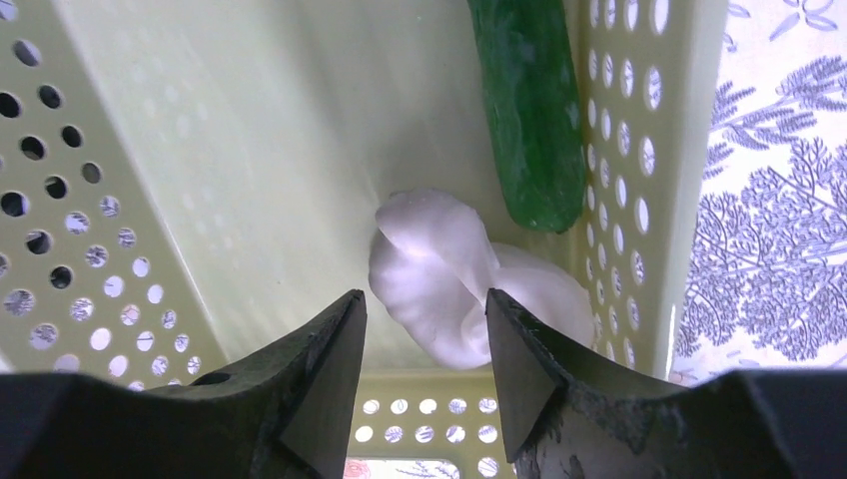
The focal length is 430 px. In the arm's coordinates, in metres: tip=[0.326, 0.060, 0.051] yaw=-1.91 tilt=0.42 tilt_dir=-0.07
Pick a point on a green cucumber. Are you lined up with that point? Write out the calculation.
Green cucumber: at (530, 94)
Spot straight below the gripper: (433, 263)
Gap right in the image ≈ 0.032 m
Gap up in the image ≈ 0.063 m
Image right, in the arm's axes = (cos(yaw), sin(yaw)) = (cos(-1.91), sin(-1.91)) = (-0.333, -0.943)
Image up, in the arm's axes = (-sin(yaw), cos(yaw)) = (0.943, -0.333)
Move = gap right × image right + gap up × image up = 0.032 × (-0.333, -0.943) + 0.063 × (0.943, -0.333) = (0.049, -0.051) m
Target = tip + move = (0.326, 0.060) + (0.049, -0.051) = (0.375, 0.009) m
Distance to move = √(0.049² + (-0.051)²) = 0.071 m
Lined up (within 0.02 m)? 0.071 ≥ 0.02, so no
